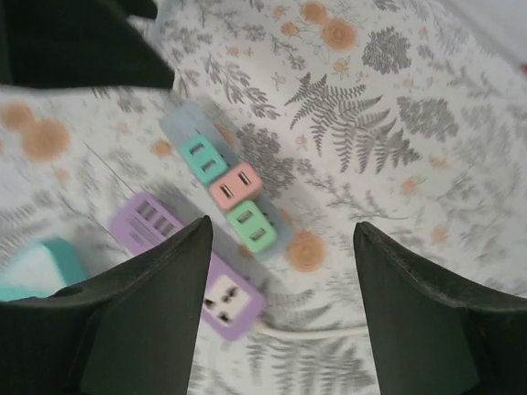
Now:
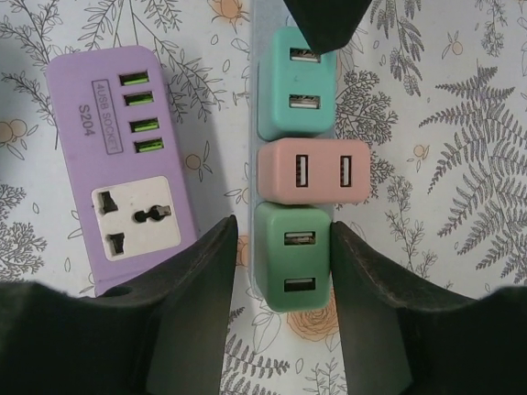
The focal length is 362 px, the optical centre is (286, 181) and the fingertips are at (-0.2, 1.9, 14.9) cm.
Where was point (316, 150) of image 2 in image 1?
[226, 180]
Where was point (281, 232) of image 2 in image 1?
[235, 219]
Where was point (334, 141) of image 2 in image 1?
[231, 171]
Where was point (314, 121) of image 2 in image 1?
[218, 169]
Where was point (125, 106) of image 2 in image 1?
[147, 221]
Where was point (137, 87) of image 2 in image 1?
[146, 209]
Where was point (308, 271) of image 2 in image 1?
[257, 226]
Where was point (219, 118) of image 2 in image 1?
[193, 199]
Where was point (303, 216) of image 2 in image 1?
[241, 208]
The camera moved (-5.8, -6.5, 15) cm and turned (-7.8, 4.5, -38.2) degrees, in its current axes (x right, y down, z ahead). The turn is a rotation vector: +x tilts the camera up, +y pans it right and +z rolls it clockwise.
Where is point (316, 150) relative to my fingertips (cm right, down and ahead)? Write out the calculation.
In image 1: (226, 180)
Lens distortion: small
Without the rotation = (226, 180) rotated by (7.8, -4.5, 38.2) degrees = (227, 86)
Disparity in x = 227 - 316 = -89 px
Pixels from centre = 227 - 286 = -59 px
Depth = (focal length · move right - pixels from centre · move ahead) / disparity = (362 · (-5.8) - (-59) · 15) / (-89) = (-2099.6 - (-885)) / (-89) = -1214.6 / (-89) = 13.6 cm
Right of the camera = (x - centre x) · depth / focal length = (316 - 286) · 13.6 / 362 = 1.1 cm
Down from the camera = (y - centre y) · depth / focal length = (150 - 181) · 13.6 / 362 = -1.2 cm
Offset = (right, down, depth) - fingertips = (1.1, -1.2, 13.6) - (-0.2, 1.9, 14.9) = (1.3, -3.1, -1.3) cm
Would closing now pinch that exact spot? no
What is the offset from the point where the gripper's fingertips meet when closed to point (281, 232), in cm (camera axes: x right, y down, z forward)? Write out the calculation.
In image 1: (235, 219)
Lens distortion: small
Without the rotation = (235, 219) rotated by (7.8, -4.5, 38.2) degrees = (211, 124)
Disparity in y = 124 - 232 = -108 px
Pixels from centre = 124 - 181 = -57 px
Depth = (focal length · move down - pixels from centre · move ahead) / disparity = (362 · (-6.5) - (-57) · 15) / (-108) = (-2353 - (-855)) / (-108) = -1498 / (-108) = 13.9 cm
Right of the camera = (x - centre x) · depth / focal length = (281 - 286) · 13.9 / 362 = -0.2 cm
Down from the camera = (y - centre y) · depth / focal length = (232 - 181) · 13.9 / 362 = 2.0 cm
Offset = (right, down, depth) - fingertips = (-0.2, 2.0, 13.9) - (-0.2, 1.9, 14.9) = (0.0, 0.1, -1.0) cm
Would closing now pinch that exact spot? yes
